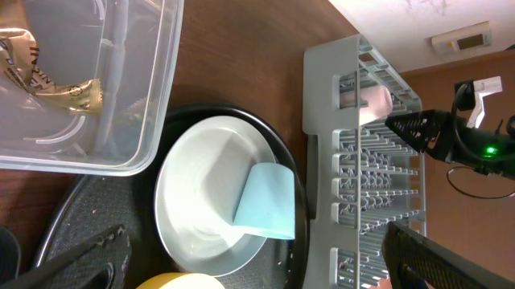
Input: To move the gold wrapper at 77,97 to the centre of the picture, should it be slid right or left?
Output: right
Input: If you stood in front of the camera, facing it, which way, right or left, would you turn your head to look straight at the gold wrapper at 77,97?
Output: right
